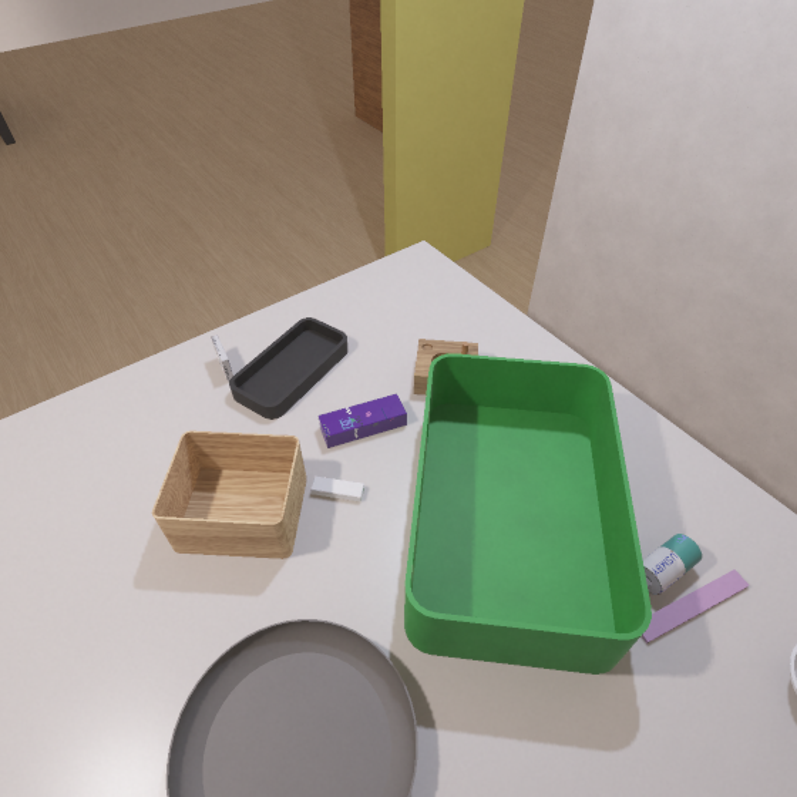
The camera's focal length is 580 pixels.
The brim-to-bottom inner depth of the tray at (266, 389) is 18 mm.
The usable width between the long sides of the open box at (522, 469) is 193 mm.
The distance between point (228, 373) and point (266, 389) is 56 mm.
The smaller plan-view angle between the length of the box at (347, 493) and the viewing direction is 80°.
